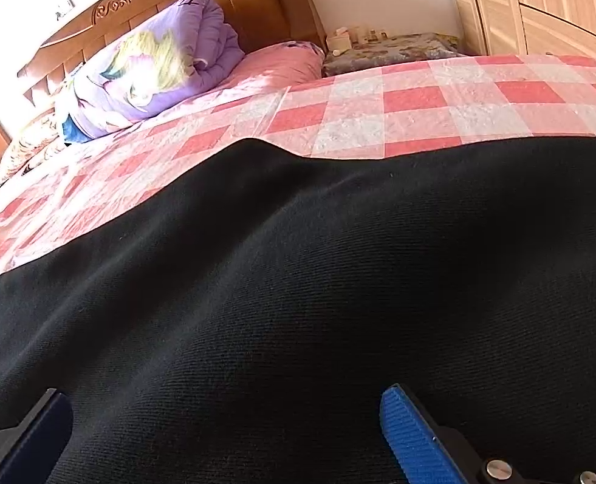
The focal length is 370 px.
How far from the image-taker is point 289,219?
0.610 feet

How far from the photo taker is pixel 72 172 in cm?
54.1

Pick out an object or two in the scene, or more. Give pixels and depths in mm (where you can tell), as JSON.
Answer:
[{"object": "pink checked bed sheet", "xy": [406, 98], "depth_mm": 322}, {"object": "folded purple floral quilt", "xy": [152, 62], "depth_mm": 1039}, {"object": "bedside table", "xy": [389, 43], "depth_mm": 1380}, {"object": "black pants", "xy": [285, 310]}]

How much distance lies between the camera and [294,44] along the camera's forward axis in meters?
1.321

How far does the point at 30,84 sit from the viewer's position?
1.759 m

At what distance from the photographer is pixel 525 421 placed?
0.093 metres

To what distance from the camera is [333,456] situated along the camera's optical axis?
10.3cm

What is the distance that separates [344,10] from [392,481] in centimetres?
175.6

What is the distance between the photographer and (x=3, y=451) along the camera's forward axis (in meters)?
0.055

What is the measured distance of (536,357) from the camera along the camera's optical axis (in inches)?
4.20

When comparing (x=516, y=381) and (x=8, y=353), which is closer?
(x=516, y=381)

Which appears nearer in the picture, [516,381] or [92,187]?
[516,381]

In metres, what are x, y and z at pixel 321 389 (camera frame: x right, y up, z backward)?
(0.009, -0.049, -0.119)

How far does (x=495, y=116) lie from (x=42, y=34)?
2430 mm

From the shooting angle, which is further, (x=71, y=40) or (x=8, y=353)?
(x=71, y=40)

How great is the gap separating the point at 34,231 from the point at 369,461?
1.619 feet

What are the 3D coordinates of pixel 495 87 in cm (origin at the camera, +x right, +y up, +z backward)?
(19.1, 14.8, -29.7)

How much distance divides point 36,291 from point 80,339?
10.7cm
